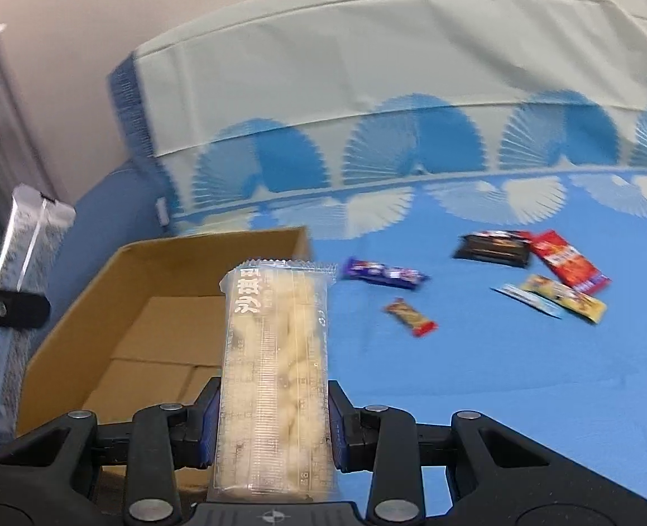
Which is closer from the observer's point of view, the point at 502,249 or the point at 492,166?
the point at 502,249

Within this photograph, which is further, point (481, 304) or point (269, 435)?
point (481, 304)

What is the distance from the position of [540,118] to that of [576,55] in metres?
0.156

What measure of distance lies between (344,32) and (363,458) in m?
0.735

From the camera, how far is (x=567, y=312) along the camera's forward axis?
468mm

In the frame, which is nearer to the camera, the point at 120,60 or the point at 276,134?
the point at 276,134

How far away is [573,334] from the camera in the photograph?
1.432 feet

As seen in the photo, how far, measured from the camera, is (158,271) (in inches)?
22.91

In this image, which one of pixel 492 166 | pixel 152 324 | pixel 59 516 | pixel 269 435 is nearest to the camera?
pixel 59 516

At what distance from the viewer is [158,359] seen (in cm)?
49.6

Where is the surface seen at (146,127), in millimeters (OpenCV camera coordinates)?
(-352, -283, 765)

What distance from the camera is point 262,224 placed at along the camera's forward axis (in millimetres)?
787

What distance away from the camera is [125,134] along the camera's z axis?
0.771 m

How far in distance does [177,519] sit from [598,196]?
2.694 feet

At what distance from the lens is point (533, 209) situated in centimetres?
66.0

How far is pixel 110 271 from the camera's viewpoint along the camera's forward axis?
525mm

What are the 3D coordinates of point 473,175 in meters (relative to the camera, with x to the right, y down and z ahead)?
(0.284, -0.166, 0.744)

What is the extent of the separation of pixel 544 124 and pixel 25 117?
128.5 cm

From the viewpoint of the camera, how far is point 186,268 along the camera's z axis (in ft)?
1.873

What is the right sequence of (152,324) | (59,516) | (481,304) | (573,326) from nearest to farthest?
(59,516) < (573,326) < (481,304) < (152,324)

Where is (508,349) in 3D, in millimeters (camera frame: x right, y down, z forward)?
(217, 96, 445)

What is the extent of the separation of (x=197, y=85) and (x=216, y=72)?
1.81 inches

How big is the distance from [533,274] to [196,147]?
0.633 meters
